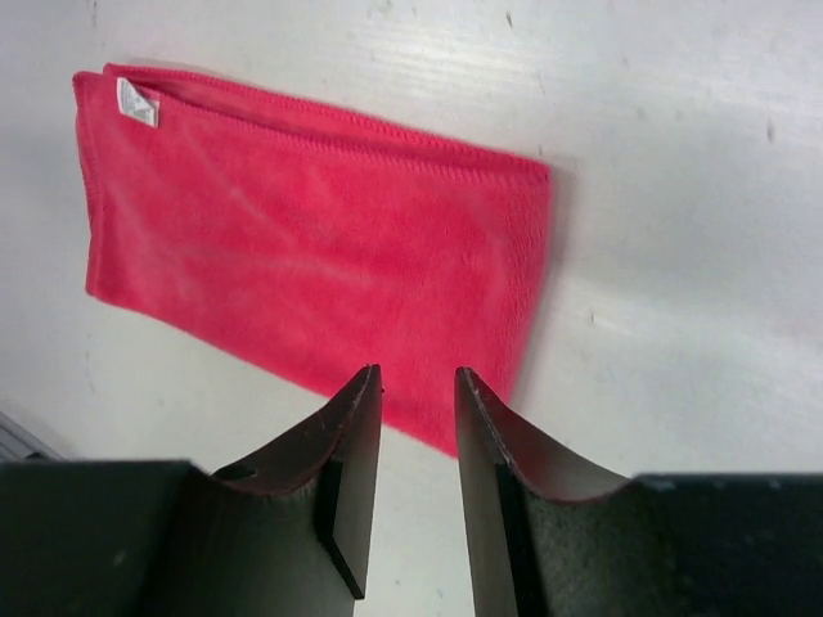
the red towel near <322, 241> side-to-side offset from the gripper axis = 5.1 centimeters to the left
forward distance from the gripper tips along the gripper's axis to the small white label near <133, 103> = 19.3 centimeters
estimated depth of the red towel near <322, 241> = 26.5 centimeters
L/R offset from the gripper to the small white label near <133, 103> = 16.3 centimeters to the left
